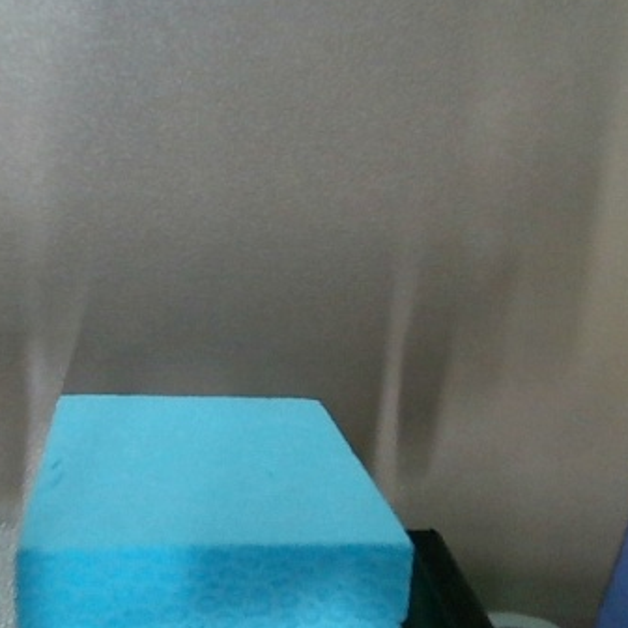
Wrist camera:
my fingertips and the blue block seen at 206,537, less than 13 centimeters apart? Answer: Yes
